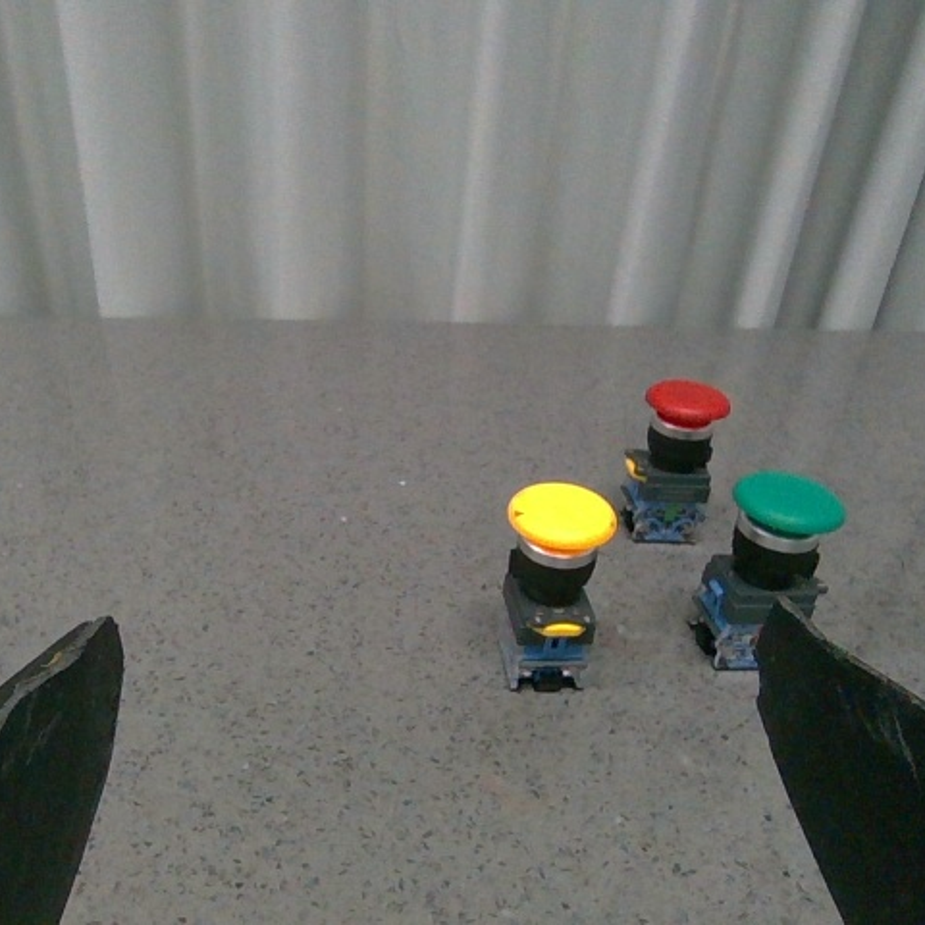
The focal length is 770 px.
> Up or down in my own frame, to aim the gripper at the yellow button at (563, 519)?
down
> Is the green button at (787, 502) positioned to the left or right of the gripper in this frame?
right
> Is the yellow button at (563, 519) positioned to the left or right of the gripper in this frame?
right
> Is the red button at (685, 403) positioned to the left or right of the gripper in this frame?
right
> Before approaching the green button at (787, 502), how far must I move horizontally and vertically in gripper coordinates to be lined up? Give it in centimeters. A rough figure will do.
15 right, 8 down
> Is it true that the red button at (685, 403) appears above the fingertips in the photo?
yes
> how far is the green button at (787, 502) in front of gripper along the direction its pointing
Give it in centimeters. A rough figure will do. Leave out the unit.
17
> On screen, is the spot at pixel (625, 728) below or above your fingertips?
below
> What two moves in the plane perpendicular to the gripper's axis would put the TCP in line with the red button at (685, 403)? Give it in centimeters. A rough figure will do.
14 right, 8 down
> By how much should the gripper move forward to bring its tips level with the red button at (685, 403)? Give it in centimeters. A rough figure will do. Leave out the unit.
25
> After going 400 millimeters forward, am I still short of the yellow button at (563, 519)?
no
